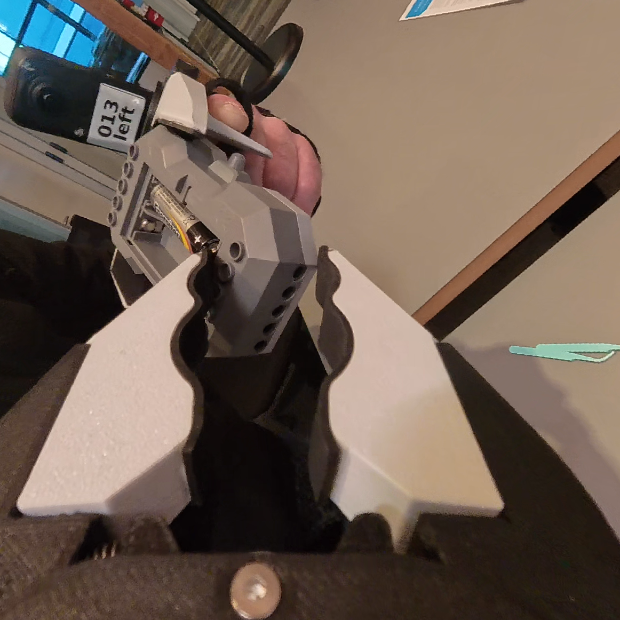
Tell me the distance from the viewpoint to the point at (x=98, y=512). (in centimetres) 6.0 centimetres
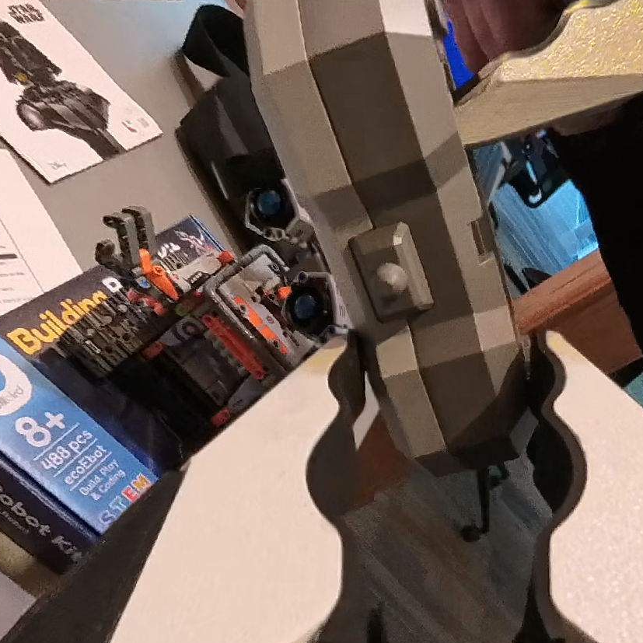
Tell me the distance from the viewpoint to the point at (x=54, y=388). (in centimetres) 45.9 centimetres
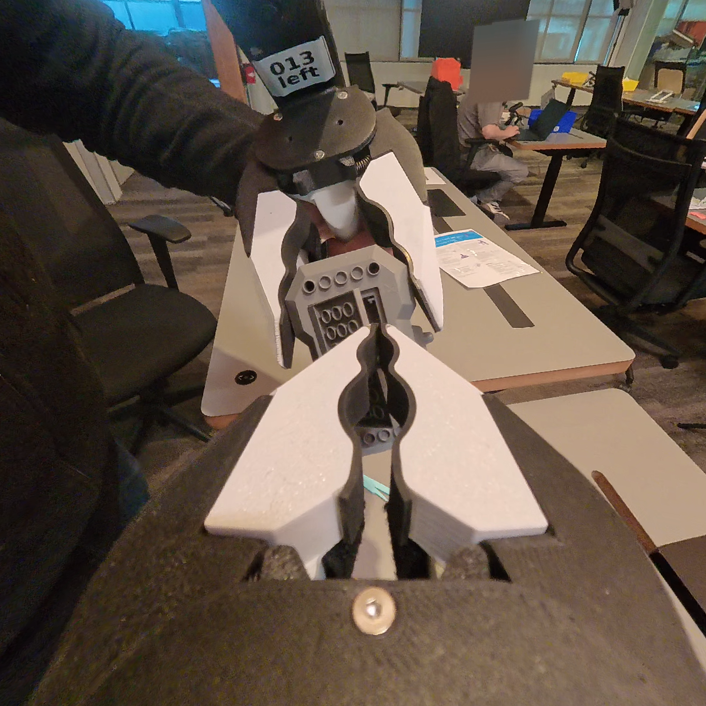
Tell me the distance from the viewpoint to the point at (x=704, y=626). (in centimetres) 39.1 centimetres
